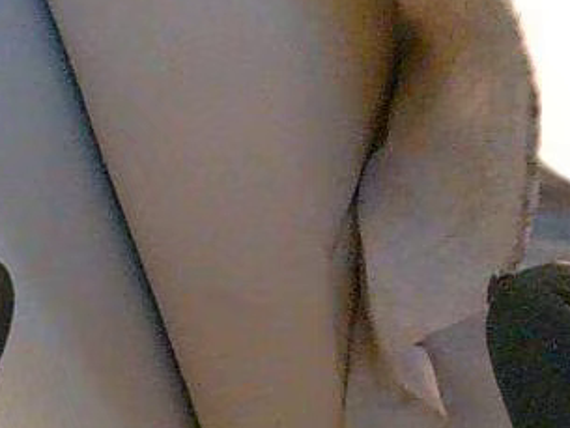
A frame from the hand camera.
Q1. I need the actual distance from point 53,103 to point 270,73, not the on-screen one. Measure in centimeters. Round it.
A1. 12 cm

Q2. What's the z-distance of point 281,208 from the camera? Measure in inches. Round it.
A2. 16 in

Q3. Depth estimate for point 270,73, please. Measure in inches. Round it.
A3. 14 in

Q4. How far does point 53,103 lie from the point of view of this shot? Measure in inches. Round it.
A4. 16 in

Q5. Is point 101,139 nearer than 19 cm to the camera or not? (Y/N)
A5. N

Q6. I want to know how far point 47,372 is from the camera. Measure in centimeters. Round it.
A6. 41 cm

